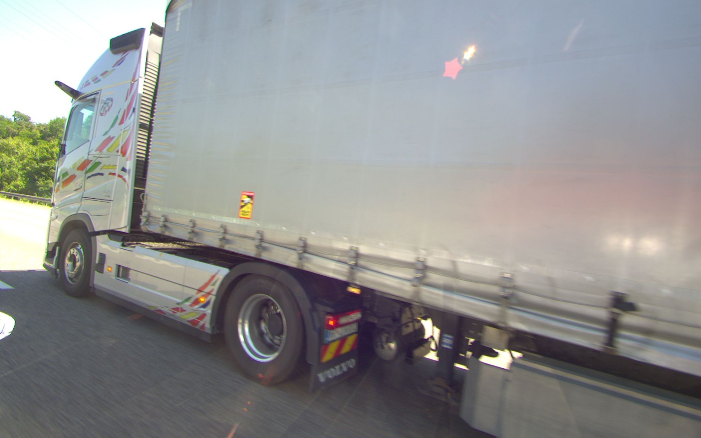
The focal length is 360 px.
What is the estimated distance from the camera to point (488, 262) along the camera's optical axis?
218 cm

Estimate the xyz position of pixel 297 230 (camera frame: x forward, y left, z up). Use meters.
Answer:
(3.07, 0.46, -0.01)

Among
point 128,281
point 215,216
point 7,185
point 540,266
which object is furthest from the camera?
point 7,185

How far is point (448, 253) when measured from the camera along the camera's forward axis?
7.55 ft

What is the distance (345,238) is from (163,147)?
286cm

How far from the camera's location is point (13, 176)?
48678 mm

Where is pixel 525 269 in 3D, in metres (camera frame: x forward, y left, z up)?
(2.09, -1.00, -0.23)

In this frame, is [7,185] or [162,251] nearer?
[162,251]

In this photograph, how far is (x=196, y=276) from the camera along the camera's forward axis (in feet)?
12.4

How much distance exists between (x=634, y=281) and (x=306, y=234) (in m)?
2.17

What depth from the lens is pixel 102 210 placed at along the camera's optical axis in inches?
193

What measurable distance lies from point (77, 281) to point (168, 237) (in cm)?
225

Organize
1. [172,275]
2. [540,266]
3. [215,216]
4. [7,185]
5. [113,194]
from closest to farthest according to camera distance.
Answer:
[540,266]
[215,216]
[172,275]
[113,194]
[7,185]

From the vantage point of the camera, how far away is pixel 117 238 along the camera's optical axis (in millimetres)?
5180

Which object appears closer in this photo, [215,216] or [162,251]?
[215,216]

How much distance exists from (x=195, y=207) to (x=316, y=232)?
1606mm

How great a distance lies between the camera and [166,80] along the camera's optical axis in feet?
14.4

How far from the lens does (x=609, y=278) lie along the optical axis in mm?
1990

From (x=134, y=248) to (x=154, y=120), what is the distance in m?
1.59

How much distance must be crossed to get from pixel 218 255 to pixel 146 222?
902 millimetres

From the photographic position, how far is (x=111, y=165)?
4.88 meters

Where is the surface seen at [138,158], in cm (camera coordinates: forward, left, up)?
(449, 266, 84)

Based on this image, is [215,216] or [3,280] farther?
[3,280]
